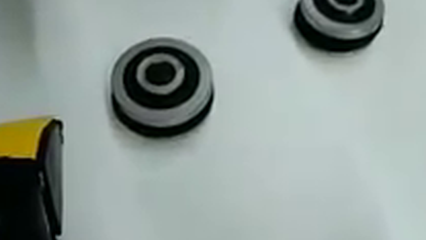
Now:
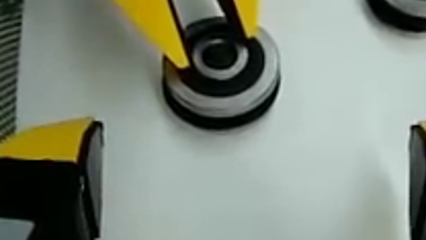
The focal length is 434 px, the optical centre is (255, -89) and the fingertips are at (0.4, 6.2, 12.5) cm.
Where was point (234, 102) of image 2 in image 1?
[172, 113]
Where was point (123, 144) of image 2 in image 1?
[77, 149]
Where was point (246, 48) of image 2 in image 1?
[183, 66]
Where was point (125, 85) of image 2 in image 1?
[78, 94]
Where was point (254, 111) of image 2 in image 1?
[190, 122]
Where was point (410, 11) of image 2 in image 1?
[333, 34]
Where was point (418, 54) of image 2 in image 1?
[343, 71]
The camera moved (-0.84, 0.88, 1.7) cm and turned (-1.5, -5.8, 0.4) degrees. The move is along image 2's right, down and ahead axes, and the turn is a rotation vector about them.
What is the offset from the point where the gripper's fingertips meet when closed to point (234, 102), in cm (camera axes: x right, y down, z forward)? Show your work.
In image 1: (172, 113)
Lens distortion: too large to triangulate
Depth ~ 13.2 cm
Right of the camera ~ -0.7 cm
Down from the camera ~ 6.2 cm
From the fingertips = (right, down, depth) - fingertips = (-0.7, 6.2, 13.2) - (0.4, 6.2, 12.5) = (-1.1, 0.0, 0.7) cm
Between the fingers? maybe
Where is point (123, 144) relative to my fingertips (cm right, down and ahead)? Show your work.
In image 1: (77, 149)
Lens distortion: too large to triangulate
Depth ~ 13.4 cm
Right of the camera ~ -4.7 cm
Down from the camera ~ 8.3 cm
From the fingertips = (right, down, depth) - fingertips = (-4.7, 8.3, 13.4) - (0.4, 6.2, 12.5) = (-5.1, 2.1, 0.9) cm
Between the fingers? no
